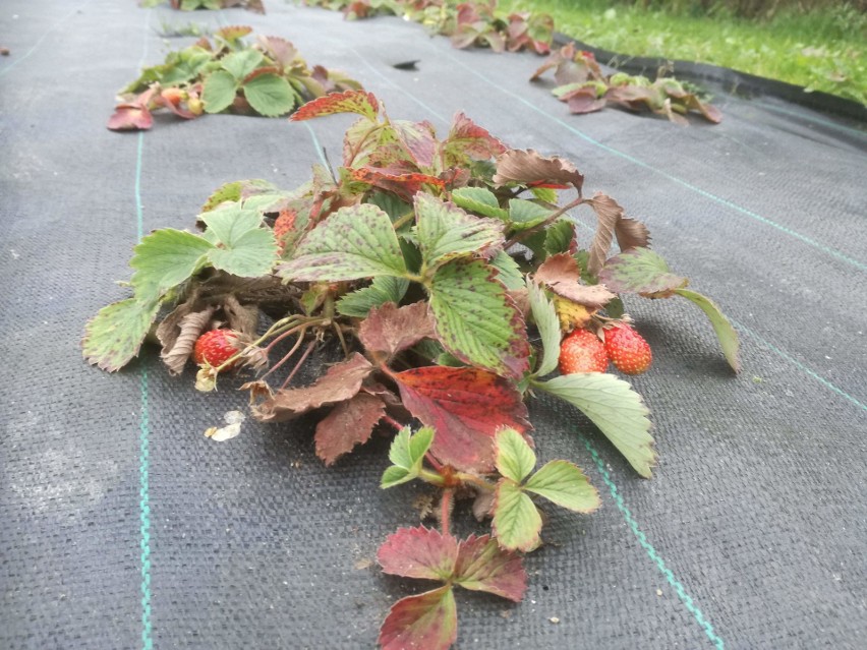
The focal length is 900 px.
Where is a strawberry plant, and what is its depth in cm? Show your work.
Location: (226, 81)
Edge pixels: (120, 96), (356, 81)
Span in the image = √((356 - 120)² + (96 - 81)²) = 236 px
Physical span ≈ 26.4 cm
Depth = focal length × physical span / span in the image = 900 × 26.4 / 236 = 100.7 cm
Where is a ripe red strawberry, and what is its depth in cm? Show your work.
Location: (628, 349)
Edge pixels: (611, 328), (643, 371)
Span in the image = √((643 - 611)² + (371 - 328)²) = 54 px
Physical span ≈ 3.2 cm
Depth = focal length × physical span / span in the image = 900 × 3.2 / 54 = 53.3 cm
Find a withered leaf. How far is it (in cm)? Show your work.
Location: (316, 392)
Edge pixels: (255, 418), (372, 366)
Span in the image = √((372 - 255)² + (418 - 366)²) = 128 px
Physical span ≈ 6.6 cm
Depth = focal length × physical span / span in the image = 900 × 6.6 / 128 = 46.4 cm
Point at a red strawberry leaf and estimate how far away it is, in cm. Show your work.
Location: (463, 411)
Edge pixels: (395, 374), (522, 432)
Span in the image = √((522 - 395)² + (432 - 374)²) = 140 px
Physical span ≈ 7.1 cm
Depth = focal length × physical span / span in the image = 900 × 7.1 / 140 = 45.6 cm
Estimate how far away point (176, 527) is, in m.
0.435
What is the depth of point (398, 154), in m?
0.558
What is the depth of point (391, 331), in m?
0.474
